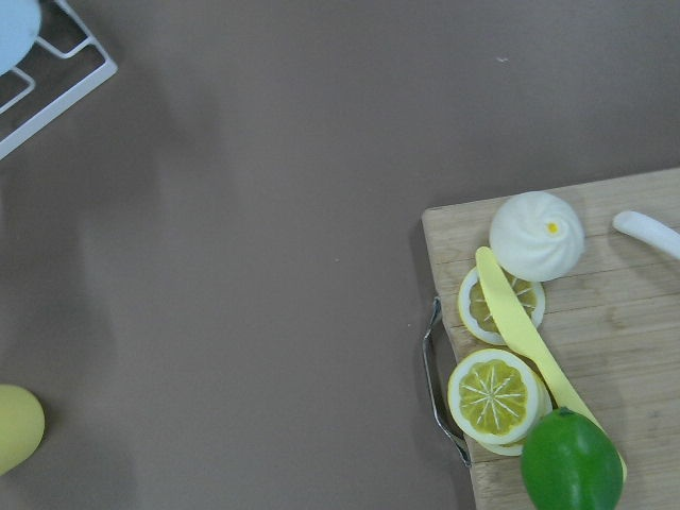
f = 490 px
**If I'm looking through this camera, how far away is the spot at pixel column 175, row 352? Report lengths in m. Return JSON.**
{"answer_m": 0.373}

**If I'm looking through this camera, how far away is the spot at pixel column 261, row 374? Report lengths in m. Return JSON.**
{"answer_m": 0.366}

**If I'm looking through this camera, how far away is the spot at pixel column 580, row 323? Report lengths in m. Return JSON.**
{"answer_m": 0.322}

